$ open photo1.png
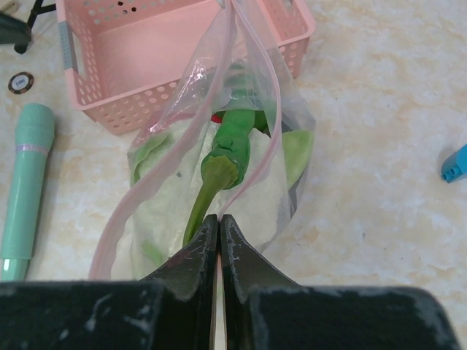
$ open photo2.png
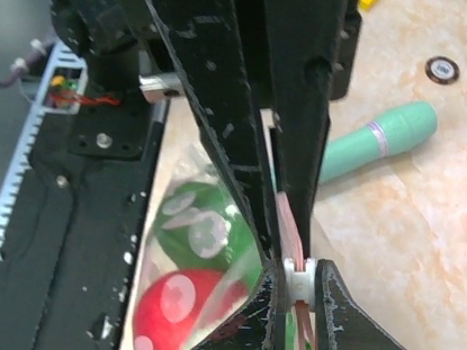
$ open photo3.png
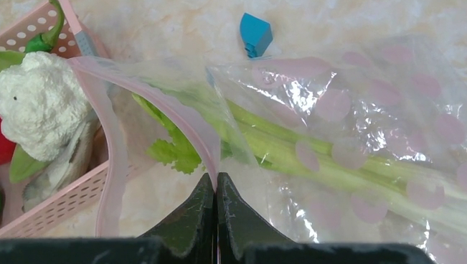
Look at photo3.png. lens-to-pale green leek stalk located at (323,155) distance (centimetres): 29.2
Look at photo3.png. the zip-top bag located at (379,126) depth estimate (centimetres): 29.1
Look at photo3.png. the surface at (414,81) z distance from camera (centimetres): 30.4
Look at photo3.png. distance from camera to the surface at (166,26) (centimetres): 39.0
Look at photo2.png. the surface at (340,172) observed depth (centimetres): 45.7
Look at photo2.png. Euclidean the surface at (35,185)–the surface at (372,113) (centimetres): 33.8
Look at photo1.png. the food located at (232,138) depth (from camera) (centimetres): 18.2
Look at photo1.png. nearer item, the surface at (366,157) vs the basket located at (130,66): surface at (366,157)
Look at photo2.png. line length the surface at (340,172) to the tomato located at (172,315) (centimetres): 24.1
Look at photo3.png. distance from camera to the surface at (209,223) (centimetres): 9.5
